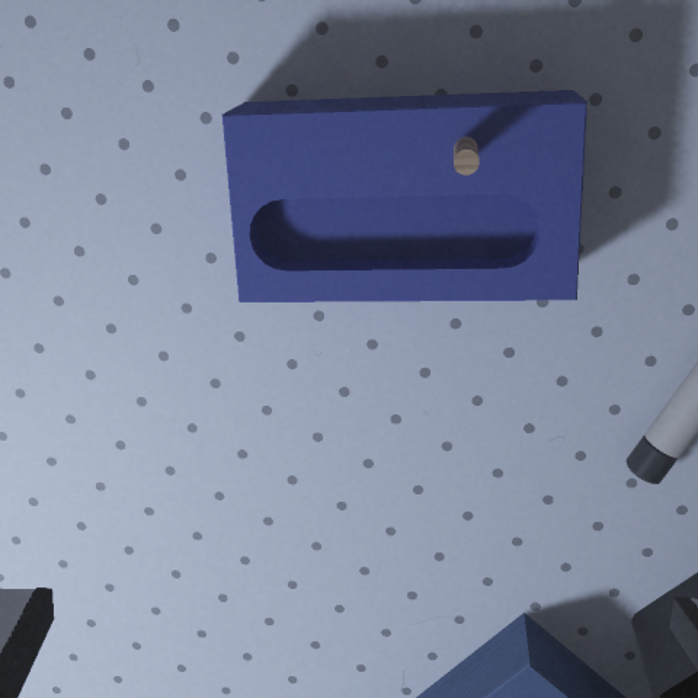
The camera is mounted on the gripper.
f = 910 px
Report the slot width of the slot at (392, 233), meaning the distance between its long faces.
2.4cm.
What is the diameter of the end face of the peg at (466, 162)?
0.7cm.
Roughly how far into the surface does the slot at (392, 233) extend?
1.1cm.
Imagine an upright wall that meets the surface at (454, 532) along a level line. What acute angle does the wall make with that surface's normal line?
0°.
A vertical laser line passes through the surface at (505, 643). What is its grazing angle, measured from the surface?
0°.
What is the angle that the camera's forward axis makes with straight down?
22°.
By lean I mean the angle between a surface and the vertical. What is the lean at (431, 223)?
90°.
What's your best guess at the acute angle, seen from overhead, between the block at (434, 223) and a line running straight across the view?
2°.
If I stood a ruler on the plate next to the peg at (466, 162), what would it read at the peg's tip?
2.3cm.
